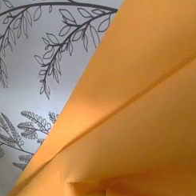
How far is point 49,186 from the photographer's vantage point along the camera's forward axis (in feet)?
0.346

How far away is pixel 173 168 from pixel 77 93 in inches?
1.41

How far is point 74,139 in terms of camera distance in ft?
0.319

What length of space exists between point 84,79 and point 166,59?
0.027 m

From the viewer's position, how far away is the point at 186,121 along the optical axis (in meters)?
0.066

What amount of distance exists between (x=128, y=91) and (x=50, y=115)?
0.040 m

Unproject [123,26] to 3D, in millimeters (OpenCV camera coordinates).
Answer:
(6, -17, 75)

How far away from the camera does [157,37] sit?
7.0 cm

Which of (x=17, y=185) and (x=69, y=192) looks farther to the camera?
(x=17, y=185)

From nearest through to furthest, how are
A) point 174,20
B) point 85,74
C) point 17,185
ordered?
point 174,20 → point 85,74 → point 17,185

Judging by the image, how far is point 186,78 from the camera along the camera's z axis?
65mm

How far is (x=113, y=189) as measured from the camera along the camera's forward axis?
0.276 feet

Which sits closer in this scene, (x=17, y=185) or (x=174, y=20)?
(x=174, y=20)

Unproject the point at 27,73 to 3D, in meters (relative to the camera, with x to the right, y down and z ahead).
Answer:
(-0.025, -0.009, 0.113)

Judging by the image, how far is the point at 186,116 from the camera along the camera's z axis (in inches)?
2.60

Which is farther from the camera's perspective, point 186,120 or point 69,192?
point 69,192

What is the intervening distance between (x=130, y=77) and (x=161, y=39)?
0.013 metres

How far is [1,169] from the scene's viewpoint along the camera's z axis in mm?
150

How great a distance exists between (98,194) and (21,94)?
51mm

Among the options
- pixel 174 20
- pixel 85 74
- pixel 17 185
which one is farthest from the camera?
pixel 17 185

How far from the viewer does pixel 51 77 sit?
0.342ft

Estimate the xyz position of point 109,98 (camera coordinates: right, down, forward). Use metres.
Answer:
(0.003, 0.000, 0.084)
